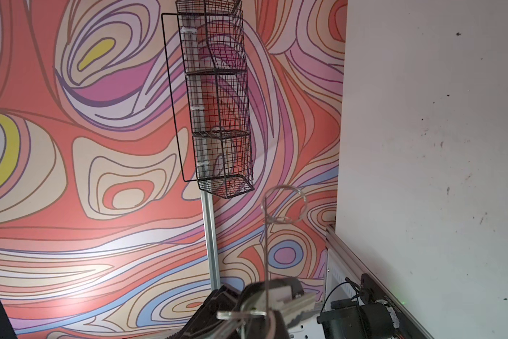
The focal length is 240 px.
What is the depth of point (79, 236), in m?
0.64
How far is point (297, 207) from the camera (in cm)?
74.4
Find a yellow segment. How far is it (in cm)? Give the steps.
Pixel: (100, 48)
Edges: (77, 65), (113, 39)
Apparent span = sqrt((113 - 77)^2 + (65 - 39)^2) = 44 px
Actual span ≈ 9.7 cm
Depth = focal length * actual span / apparent span = 240 * 9.7 / 44 = 52.9 cm
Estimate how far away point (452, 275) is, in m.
0.36
